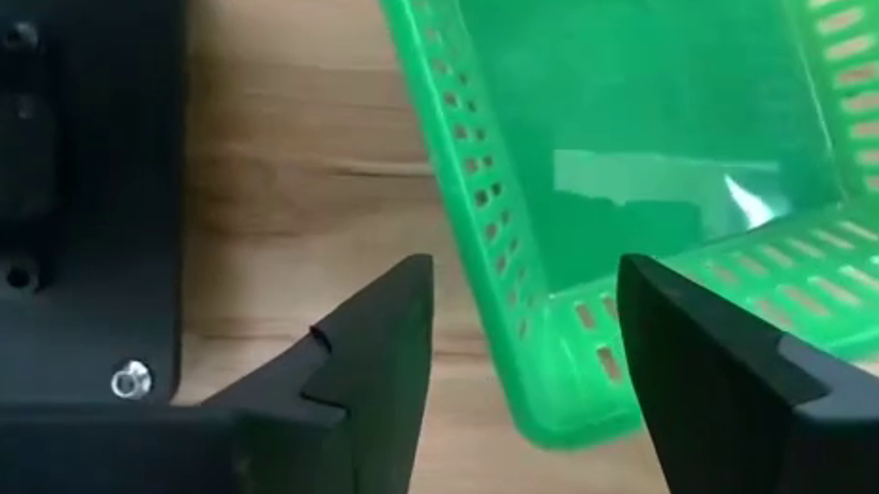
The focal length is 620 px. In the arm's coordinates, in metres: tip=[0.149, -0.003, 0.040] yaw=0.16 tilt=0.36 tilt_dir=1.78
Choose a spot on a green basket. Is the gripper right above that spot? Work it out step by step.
Green basket: at (735, 61)
Spot straight below the gripper: (525, 261)
Gap right in the picture ≈ 0.062 m
Gap up in the picture ≈ 0.053 m
Picture right, in the arm's axes = (cos(yaw), sin(yaw)) = (cos(0.16), sin(0.16)) = (0.987, 0.159)
Picture up, in the arm's axes = (-sin(yaw), cos(yaw)) = (-0.159, 0.987)
Move = gap right · picture right + gap up · picture up = 0.062 · (0.987, 0.159) + 0.053 · (-0.159, 0.987) = (0.053, 0.062) m
New position = tip + move = (0.149, -0.003) + (0.053, 0.062) = (0.202, 0.059) m
Distance to move = √(0.053² + 0.062²) = 0.082 m
Lined up (within 0.02 m)? 0.082 ≥ 0.02, so no
